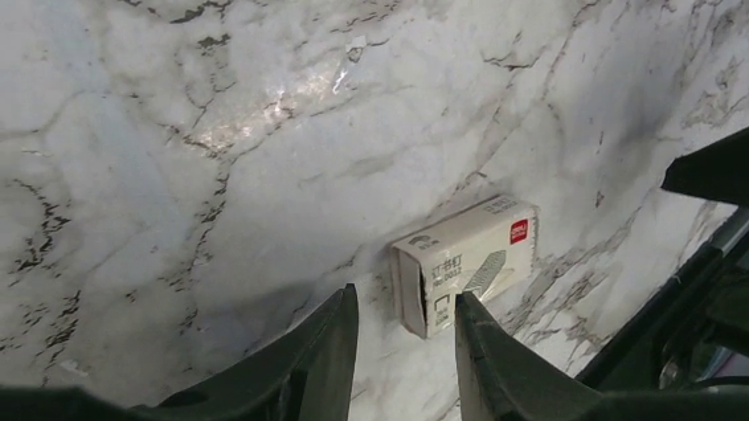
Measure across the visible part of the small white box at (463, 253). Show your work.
Real size ≈ 3.2 cm
Opposite edges: (446, 218), (486, 299)
Apparent size = sqrt((486 - 446)^2 + (299 - 218)^2) = 90 px
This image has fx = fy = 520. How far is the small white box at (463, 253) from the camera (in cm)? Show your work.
Depth = focal length * real size / apparent size = 520 * 3.2 / 90 = 18.5 cm
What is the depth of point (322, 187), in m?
0.144
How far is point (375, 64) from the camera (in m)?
0.142
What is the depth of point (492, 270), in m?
0.180
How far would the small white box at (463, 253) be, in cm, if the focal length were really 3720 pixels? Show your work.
Depth = focal length * real size / apparent size = 3720 * 3.2 / 90 = 132.3 cm
